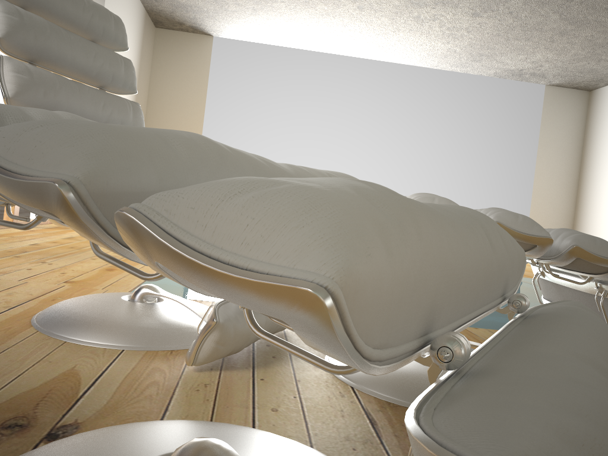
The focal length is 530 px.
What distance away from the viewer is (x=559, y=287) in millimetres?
1373

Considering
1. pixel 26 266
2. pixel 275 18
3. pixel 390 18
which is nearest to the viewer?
pixel 26 266

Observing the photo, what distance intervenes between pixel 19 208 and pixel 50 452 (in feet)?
11.9

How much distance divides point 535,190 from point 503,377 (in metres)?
7.66

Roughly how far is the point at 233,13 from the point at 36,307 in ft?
16.6

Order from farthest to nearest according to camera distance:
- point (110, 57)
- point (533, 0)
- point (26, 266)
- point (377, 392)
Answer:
point (533, 0) → point (26, 266) → point (110, 57) → point (377, 392)

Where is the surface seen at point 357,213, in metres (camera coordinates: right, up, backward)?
(0.03, 0.00, -0.25)

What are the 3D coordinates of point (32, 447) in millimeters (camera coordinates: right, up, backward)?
(-376, -327, -729)

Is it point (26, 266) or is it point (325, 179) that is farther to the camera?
point (26, 266)

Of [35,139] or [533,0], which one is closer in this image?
[35,139]

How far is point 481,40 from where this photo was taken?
19.1 feet

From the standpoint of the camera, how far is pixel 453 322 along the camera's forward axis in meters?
0.38

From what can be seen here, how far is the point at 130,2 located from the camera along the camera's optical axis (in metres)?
5.49

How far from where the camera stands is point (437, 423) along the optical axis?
0.22 meters

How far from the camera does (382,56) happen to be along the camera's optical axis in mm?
6854

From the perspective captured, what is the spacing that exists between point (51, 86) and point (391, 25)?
192 inches

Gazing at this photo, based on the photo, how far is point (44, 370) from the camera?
103 centimetres

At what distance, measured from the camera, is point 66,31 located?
60.1 inches

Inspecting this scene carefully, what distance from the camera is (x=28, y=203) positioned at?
0.99 feet

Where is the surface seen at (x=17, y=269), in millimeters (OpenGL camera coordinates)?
(-1134, -226, -2084)

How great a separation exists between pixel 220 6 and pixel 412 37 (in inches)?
85.7

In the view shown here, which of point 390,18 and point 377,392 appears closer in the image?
point 377,392

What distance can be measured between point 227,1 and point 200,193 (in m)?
5.82
